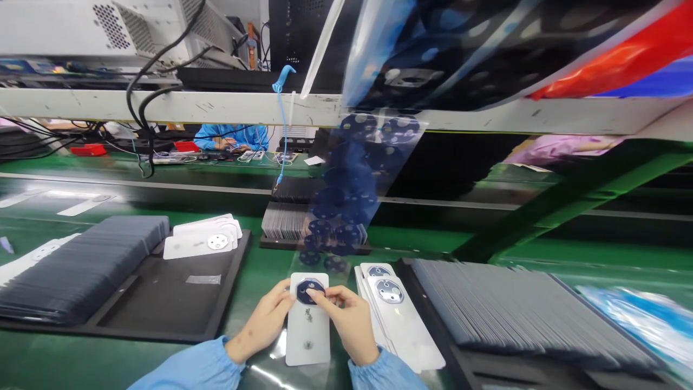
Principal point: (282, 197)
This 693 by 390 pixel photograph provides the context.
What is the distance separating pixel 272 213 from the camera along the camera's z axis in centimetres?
52.3

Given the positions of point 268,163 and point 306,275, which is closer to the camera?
point 306,275

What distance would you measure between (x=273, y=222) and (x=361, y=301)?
283 mm

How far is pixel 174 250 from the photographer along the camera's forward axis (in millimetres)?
453

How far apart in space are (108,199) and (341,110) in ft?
3.17

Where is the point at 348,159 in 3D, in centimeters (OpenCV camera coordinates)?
(10.6, -8.2, 28.1)

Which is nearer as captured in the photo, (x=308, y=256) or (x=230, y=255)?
(x=308, y=256)

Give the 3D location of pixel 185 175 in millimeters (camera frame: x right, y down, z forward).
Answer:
(-638, -194, 1142)

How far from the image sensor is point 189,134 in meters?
1.55

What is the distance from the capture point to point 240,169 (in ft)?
3.73

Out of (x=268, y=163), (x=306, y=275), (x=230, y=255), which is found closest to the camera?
(x=306, y=275)

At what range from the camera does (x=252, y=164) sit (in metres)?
1.10

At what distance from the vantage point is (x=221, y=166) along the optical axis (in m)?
1.10

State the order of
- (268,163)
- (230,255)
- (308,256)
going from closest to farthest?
(308,256) < (230,255) < (268,163)

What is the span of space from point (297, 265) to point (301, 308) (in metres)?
0.12

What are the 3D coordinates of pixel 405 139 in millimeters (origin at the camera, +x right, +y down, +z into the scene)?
(176, -110, 249)

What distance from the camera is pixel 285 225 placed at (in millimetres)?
471

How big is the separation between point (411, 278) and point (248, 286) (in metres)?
0.37

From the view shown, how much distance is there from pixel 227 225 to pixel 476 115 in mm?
567

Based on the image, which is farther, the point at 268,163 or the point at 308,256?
the point at 268,163

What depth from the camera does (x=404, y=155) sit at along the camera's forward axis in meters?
0.26

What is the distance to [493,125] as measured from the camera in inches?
9.50

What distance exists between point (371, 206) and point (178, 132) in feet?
6.04
